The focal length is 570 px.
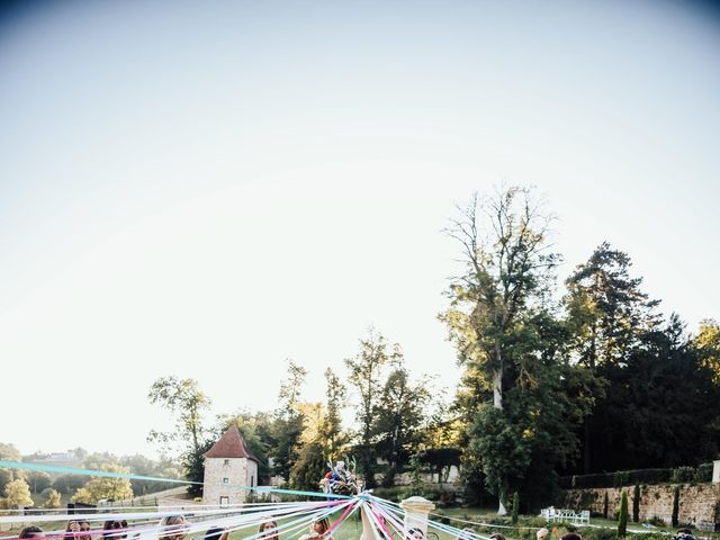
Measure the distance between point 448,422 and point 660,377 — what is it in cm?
1378

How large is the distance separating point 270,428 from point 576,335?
29.9 metres

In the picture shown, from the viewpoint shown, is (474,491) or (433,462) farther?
(433,462)

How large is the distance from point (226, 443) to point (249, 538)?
39111mm

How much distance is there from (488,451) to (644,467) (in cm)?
1418

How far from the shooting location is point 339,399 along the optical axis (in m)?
39.5

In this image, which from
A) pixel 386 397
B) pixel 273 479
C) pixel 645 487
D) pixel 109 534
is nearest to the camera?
pixel 109 534

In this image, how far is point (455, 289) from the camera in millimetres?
29547

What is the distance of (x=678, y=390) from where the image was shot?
35125 mm

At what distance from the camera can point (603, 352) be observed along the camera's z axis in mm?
38750

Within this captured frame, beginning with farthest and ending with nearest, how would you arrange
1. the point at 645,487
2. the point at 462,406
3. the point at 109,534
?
the point at 462,406
the point at 645,487
the point at 109,534

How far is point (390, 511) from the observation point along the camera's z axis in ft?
24.0

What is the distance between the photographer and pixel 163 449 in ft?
155

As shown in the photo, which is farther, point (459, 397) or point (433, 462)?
point (433, 462)

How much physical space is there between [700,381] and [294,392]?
30.9 metres

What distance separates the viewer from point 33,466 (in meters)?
3.18

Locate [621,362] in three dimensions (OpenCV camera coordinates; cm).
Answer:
(1734, 615, 3766)

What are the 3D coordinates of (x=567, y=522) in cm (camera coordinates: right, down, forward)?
(774, 942, 2119)

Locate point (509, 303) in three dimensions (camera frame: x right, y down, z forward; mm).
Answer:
(7627, 1698, 29062)

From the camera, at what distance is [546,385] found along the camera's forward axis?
1078 inches

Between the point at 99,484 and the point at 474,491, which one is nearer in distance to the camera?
the point at 474,491

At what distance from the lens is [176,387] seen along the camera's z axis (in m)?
47.2

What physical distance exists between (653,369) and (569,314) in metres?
10.2
